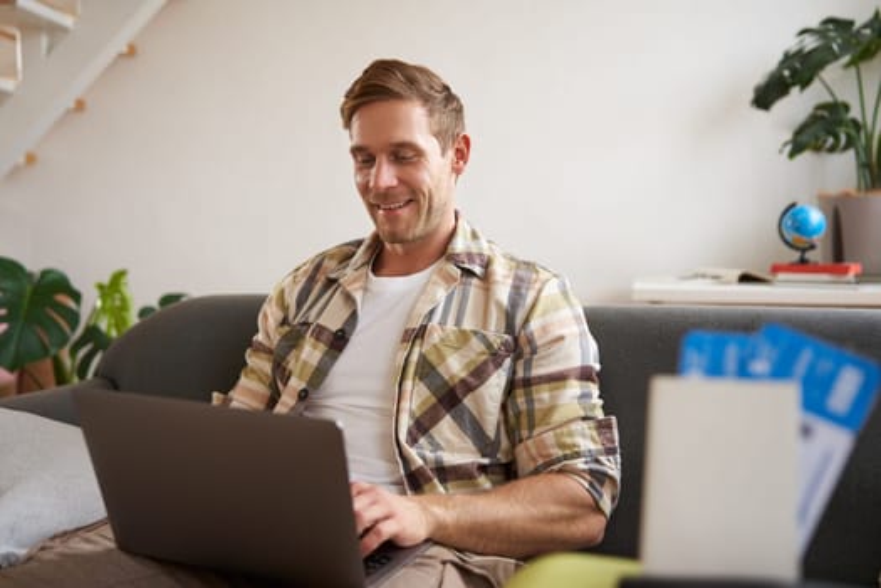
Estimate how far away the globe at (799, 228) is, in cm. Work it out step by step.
Opposite edges: (814, 205), (788, 247)
Actual size ≈ 12.2 cm
Apparent size = √((814 - 788)² + (247 - 205)²) = 49 px
Focal length ≈ 1000 px
Distance from the camera = focal length × actual size / apparent size = 1000 × 12.2 / 49 = 249.0 cm
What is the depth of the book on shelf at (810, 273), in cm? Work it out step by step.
Opposite edges: (770, 271), (861, 272)
Actual size ≈ 21.6 cm
Apparent size = √((861 - 770)² + (272 - 271)²) = 91 px
Distance from the camera = focal length × actual size / apparent size = 1000 × 21.6 / 91 = 237.4 cm
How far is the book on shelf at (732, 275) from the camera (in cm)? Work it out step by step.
Opposite edges: (682, 276), (772, 279)
Actual size ≈ 22.7 cm
Apparent size = √((772 - 682)² + (279 - 276)²) = 90 px
Distance from the camera = focal length × actual size / apparent size = 1000 × 22.7 / 90 = 252.2 cm
